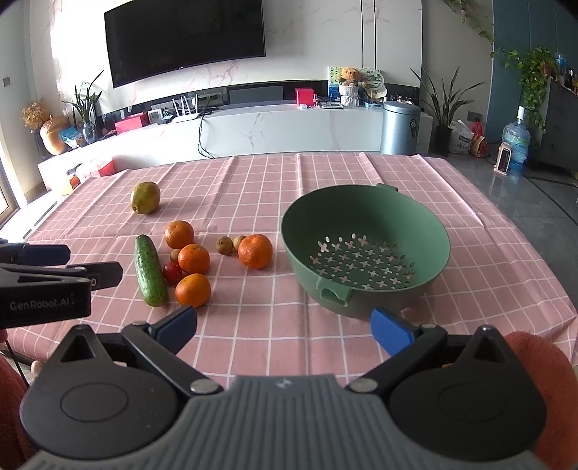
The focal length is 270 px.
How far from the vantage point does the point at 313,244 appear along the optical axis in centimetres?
36.5

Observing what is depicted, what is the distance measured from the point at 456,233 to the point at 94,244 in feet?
2.144

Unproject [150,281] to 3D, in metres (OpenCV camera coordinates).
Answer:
(-0.165, 0.047, 0.301)

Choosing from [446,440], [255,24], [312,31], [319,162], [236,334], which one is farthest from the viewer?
[312,31]

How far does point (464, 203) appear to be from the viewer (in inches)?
18.21

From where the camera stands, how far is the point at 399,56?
1.519 meters

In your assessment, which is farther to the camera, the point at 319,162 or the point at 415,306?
the point at 319,162

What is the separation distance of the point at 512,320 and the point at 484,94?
2420 mm

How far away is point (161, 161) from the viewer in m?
1.780

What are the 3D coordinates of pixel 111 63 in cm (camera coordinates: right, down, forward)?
(-130.1, -134.4, 136.2)

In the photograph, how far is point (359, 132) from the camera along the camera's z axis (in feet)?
5.561

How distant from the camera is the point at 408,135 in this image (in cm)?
144.8

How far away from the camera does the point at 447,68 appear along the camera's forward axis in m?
1.527

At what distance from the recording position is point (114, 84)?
1.483 m

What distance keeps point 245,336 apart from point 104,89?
235.0 cm

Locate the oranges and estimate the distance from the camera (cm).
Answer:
[193,289], 29.0 cm

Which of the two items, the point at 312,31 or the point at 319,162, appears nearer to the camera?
the point at 319,162

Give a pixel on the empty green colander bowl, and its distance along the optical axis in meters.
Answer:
[365, 250], 0.374 meters

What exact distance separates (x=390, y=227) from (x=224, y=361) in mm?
274
